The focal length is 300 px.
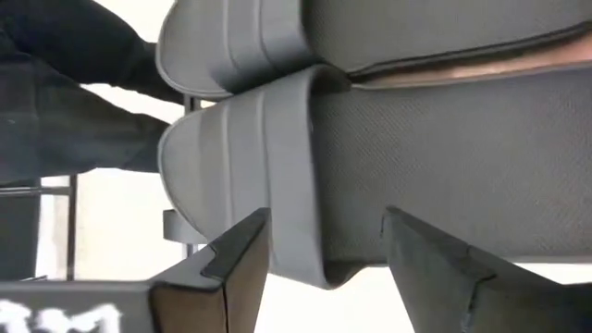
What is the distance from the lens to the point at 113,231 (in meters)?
1.553

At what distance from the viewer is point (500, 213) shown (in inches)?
5.56

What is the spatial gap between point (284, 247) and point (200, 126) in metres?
0.098

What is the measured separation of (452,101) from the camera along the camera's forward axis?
14.9cm

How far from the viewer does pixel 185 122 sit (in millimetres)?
203

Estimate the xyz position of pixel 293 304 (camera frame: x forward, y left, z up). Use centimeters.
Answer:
(21.4, 0.2, -9.8)

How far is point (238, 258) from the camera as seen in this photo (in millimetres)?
66

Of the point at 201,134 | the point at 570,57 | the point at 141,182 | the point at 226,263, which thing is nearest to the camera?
the point at 226,263

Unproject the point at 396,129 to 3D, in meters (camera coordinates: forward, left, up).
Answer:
(0.161, -0.054, 0.022)

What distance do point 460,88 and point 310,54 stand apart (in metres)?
0.077

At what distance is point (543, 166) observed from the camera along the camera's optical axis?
5.24 inches

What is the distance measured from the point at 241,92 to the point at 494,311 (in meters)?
0.169

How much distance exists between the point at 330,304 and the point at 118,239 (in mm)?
1661

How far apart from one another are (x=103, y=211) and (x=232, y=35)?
5.792 feet

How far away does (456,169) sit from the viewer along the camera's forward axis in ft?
0.485

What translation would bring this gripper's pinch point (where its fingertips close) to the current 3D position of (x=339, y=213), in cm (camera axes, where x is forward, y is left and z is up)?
(6.2, -1.4, -0.7)

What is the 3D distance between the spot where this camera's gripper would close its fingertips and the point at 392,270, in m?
0.028

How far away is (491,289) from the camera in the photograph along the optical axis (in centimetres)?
5.4

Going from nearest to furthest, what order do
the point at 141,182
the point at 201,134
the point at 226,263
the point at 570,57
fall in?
the point at 226,263, the point at 570,57, the point at 201,134, the point at 141,182

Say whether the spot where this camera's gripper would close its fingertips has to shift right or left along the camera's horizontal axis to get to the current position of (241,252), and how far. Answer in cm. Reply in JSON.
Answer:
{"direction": "left", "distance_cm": 2.3}

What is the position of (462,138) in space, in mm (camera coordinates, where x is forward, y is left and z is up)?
(147, -82, 15)

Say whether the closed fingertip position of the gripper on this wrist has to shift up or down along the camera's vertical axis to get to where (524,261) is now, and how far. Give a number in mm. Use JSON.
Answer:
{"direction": "down", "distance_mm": 25}

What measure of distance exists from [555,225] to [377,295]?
102 millimetres

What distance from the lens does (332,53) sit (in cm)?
17.3

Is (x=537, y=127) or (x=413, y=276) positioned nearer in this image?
(x=413, y=276)

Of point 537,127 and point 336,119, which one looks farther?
point 336,119

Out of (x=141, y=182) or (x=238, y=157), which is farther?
(x=141, y=182)
